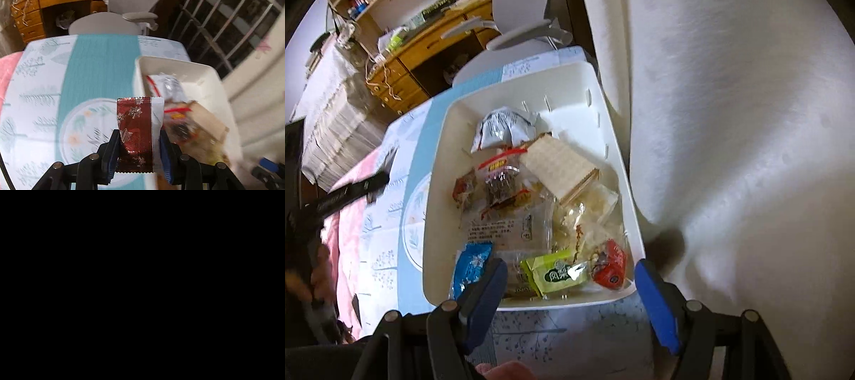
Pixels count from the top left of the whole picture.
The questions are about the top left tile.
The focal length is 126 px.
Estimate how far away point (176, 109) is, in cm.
28.1
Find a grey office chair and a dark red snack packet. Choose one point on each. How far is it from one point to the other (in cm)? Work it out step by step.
Grey office chair: at (130, 4), depth ≈ 67.0 cm
Dark red snack packet: at (136, 132), depth ≈ 10.1 cm
Gap across the image ≈ 69.1 cm
Depth gap = 67.0 - 10.1 = 56.9 cm
Total distance = √(gap across the image² + depth gap²) = √(69.1² + 56.9²) = 89.5 cm
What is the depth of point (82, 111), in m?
0.28
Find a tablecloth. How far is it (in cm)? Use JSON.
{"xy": [97, 77], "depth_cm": 32.5}
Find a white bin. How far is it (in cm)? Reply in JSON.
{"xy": [179, 65], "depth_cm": 30.8}
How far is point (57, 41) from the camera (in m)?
0.36
